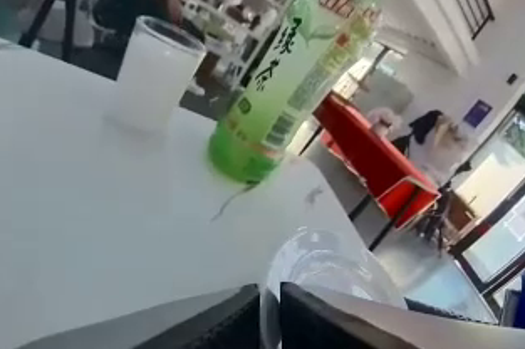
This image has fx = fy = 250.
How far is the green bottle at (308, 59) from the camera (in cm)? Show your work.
Real span: about 5.4 cm
Edges: (274, 40), (338, 77)
Span in the image = sqrt((338 - 274)^2 + (77 - 40)^2) = 74 px
Distance from the camera = focal length * real span / span in the image = 250 * 5.4 / 74 = 18.2 cm
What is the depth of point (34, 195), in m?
0.109
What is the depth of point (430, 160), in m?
3.790
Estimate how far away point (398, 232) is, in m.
2.872
